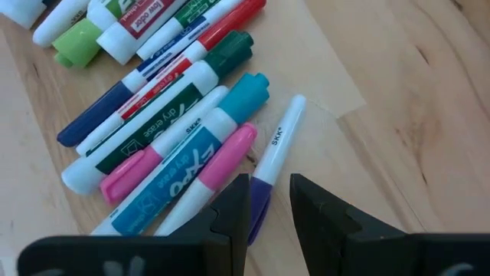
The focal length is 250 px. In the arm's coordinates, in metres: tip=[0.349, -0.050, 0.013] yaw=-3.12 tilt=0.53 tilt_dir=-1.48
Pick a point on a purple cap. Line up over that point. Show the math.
Purple cap: pixel (260, 201)
Spot straight below the gripper: (268, 181)
Offset right in the picture ≈ -0.004 m
Offset up in the picture ≈ -0.010 m
Picture right, in the arm's axes = (cos(yaw), sin(yaw)) = (cos(-3.12), sin(-3.12)) = (-1.000, -0.022)
Picture up, in the arm's axes = (-sin(yaw), cos(yaw)) = (0.022, -1.000)
Move = offset right × picture right + offset up × picture up = -0.004 × (-1.000, -0.022) + (-0.010) × (0.022, -1.000) = (0.004, 0.010) m
New position = tip + move = (0.349, -0.050) + (0.004, 0.010) = (0.353, -0.040) m
Distance to move = √(0.004² + 0.010²) = 0.011 m
Already lined up (within 0.02 m)? 0.011 < 0.02, so yes
